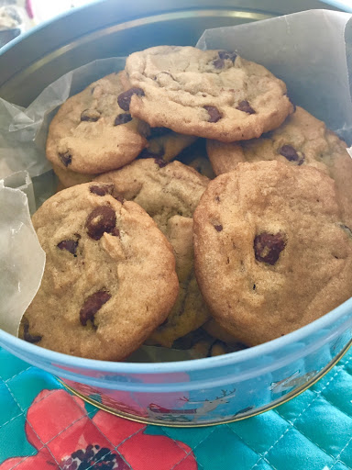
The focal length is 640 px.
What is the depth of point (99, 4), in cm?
30.2
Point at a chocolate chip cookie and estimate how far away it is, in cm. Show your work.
Pixel: (176, 223)
Endpoints: (154, 159), (191, 330)
Apparent size = √((191 - 154)² + (330 - 159)²) = 175 px
True size ≈ 7.5 cm
Depth = focal length × true size / apparent size = 640 × 7.5 / 175 = 27.4 cm
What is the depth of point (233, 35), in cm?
31.2
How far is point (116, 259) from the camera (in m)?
0.241
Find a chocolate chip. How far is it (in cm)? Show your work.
Pixel: (93, 306)
Endpoints: (81, 322), (105, 291)
Apparent size = √((105 - 81)² + (322 - 291)²) = 39 px
True size ≈ 1.5 cm
Depth = focal length × true size / apparent size = 640 × 1.5 / 39 = 24.6 cm
